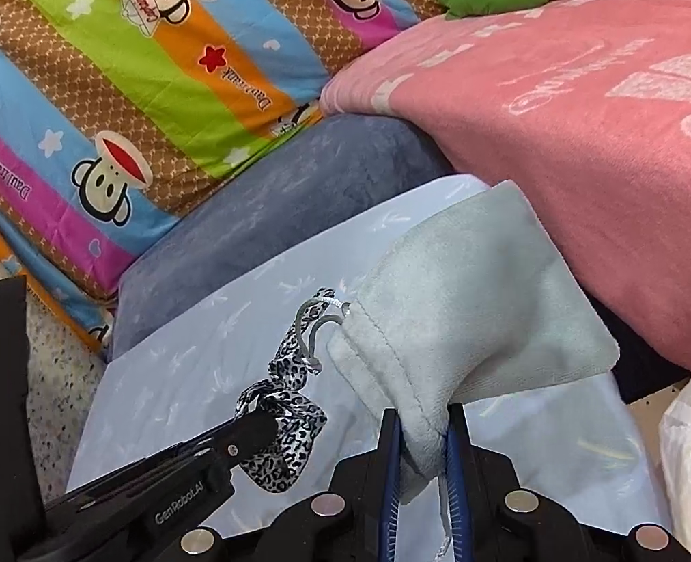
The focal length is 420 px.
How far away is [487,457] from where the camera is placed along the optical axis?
8.7cm

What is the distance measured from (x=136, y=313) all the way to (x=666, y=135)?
81.0 centimetres

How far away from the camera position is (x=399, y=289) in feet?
0.429

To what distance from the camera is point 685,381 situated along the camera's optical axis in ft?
1.177

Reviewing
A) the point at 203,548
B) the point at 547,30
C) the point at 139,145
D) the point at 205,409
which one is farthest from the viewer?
the point at 139,145

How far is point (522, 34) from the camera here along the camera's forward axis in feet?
2.083

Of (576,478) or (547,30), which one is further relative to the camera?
(547,30)

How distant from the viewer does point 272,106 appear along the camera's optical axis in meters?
0.967

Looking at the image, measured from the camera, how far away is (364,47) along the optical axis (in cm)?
98.5

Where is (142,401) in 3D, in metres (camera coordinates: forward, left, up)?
(0.483, 0.266, -0.144)

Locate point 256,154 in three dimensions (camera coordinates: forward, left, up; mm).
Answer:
(1017, 230, 315)

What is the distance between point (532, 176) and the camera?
444 millimetres

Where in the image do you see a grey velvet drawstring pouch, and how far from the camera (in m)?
(476,300), 0.118 m

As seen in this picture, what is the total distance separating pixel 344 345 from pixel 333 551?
0.254ft

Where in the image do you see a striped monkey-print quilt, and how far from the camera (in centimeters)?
[114,33], 71.2 centimeters

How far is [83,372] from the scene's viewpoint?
868 mm

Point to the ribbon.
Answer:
[285,450]

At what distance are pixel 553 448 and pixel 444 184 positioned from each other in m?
0.334

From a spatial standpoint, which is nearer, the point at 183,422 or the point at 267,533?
the point at 267,533

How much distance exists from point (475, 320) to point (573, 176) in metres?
0.338
